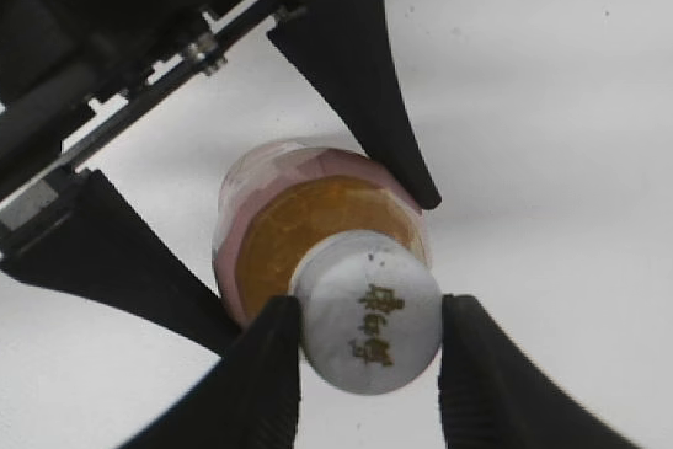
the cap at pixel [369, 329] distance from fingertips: 0.006 m.
